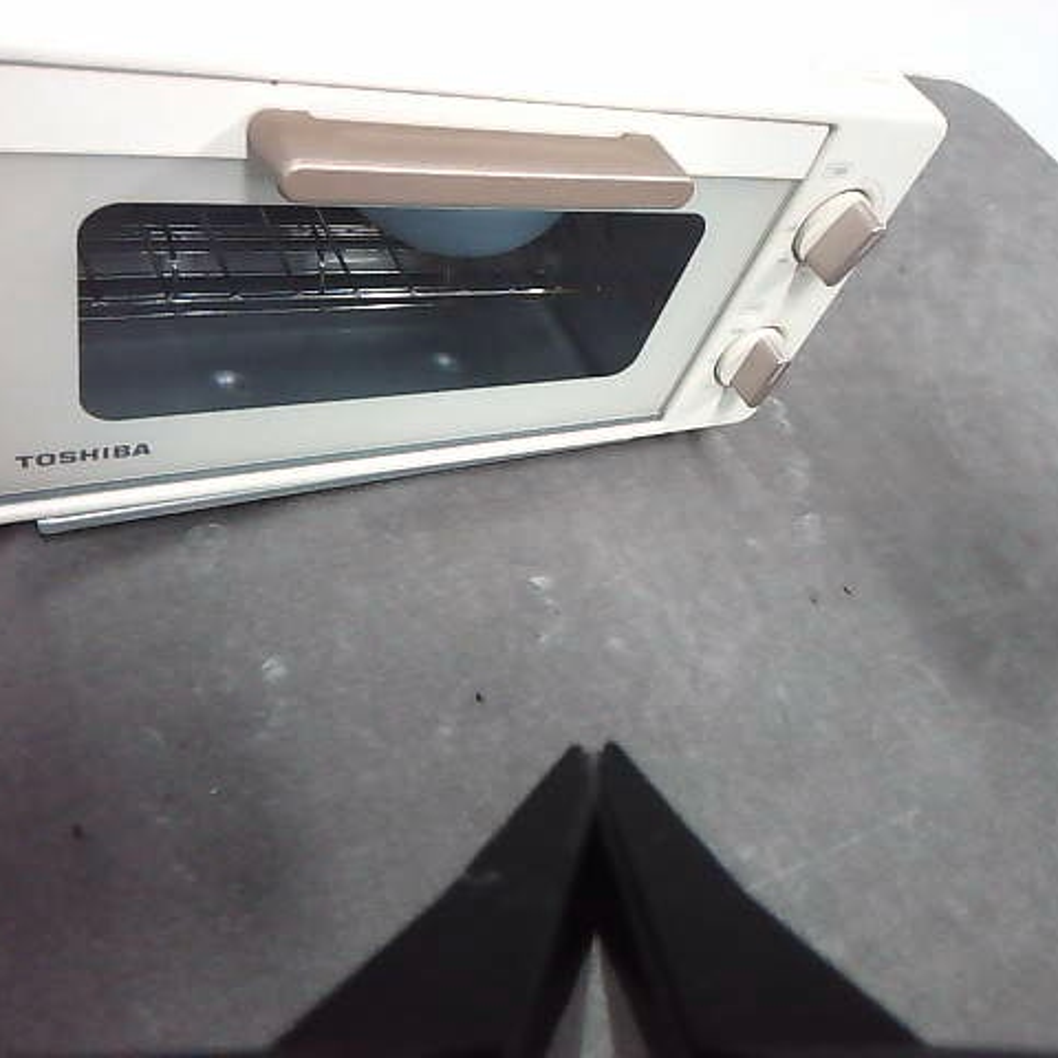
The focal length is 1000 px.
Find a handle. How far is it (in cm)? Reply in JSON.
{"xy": [351, 164], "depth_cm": 26.5}
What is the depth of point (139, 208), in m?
0.278
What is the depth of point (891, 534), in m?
0.575
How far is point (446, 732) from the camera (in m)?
0.394
